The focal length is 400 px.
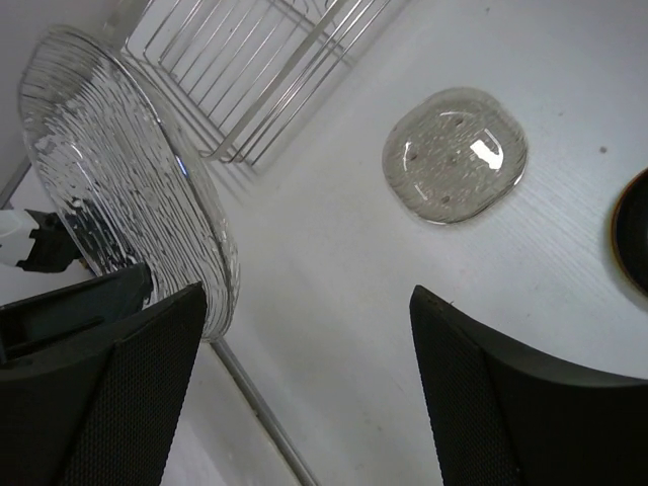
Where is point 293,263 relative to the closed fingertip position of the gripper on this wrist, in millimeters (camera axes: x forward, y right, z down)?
(374, -35, 3)

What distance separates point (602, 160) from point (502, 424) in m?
0.415

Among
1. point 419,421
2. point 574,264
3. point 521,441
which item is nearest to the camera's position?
point 521,441

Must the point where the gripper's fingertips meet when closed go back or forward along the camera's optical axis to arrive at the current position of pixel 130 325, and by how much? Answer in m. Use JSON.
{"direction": "back", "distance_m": 0.048}

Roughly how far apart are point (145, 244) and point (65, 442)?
0.560 ft

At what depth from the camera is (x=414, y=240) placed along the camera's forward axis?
1.506 ft

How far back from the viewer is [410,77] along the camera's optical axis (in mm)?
482

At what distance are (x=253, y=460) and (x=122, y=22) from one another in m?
0.785

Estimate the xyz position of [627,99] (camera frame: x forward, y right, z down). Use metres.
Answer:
(0.386, 0.298, -0.147)

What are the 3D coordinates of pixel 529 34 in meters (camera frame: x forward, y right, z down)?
(0.430, 0.225, -0.235)

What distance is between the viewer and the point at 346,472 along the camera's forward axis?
46.2cm

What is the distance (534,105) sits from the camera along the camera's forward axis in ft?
1.380

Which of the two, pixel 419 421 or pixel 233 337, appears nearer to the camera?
pixel 419 421

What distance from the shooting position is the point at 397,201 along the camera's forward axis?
0.473 m

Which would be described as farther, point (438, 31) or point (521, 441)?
point (438, 31)

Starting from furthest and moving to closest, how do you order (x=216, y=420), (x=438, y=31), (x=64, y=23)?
(x=64, y=23) → (x=216, y=420) → (x=438, y=31)

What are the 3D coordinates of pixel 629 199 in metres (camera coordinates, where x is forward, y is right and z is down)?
(0.356, 0.277, -0.045)

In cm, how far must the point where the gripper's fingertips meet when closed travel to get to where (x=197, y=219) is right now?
7.5

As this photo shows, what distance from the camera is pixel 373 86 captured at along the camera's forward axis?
503 millimetres

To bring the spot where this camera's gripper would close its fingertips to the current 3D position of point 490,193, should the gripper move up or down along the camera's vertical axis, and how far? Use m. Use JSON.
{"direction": "up", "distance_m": 0.077}

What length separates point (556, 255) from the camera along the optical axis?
0.397 m

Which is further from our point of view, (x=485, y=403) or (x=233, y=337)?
(x=233, y=337)

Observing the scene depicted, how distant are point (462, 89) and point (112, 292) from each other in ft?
1.368

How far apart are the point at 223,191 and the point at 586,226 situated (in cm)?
45.8

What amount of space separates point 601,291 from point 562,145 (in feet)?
0.498

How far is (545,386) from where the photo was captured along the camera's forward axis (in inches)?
2.38

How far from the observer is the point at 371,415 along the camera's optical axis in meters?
0.458
